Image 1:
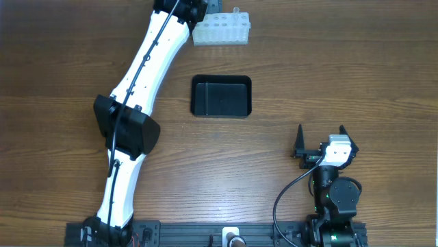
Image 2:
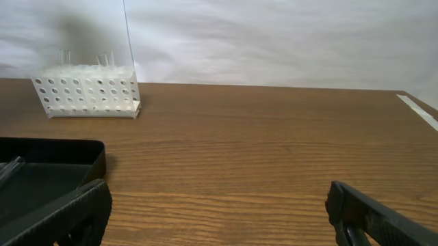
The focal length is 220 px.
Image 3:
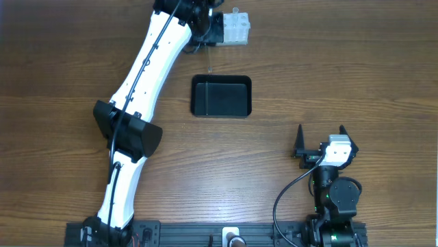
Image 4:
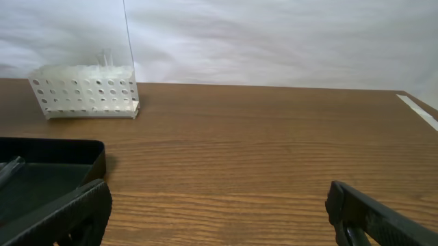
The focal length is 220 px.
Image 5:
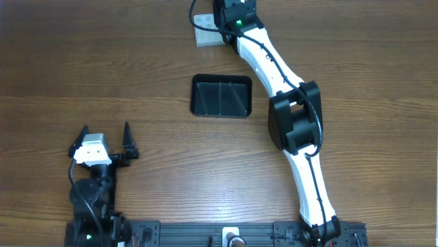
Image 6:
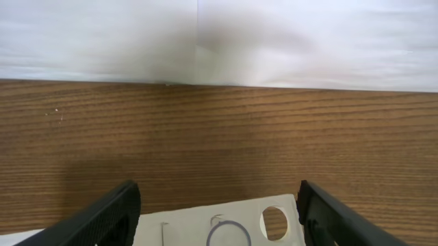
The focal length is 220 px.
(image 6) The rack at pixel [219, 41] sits 21.5 cm from the camera.
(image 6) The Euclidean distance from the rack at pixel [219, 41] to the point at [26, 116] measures 21.4 cm.
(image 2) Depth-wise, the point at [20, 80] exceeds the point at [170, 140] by 19.9 cm.
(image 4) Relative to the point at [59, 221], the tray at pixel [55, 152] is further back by 26.2 cm.
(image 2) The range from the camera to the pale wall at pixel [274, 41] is 56.8 cm.
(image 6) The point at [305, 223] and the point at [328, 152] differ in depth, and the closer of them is the point at [305, 223].
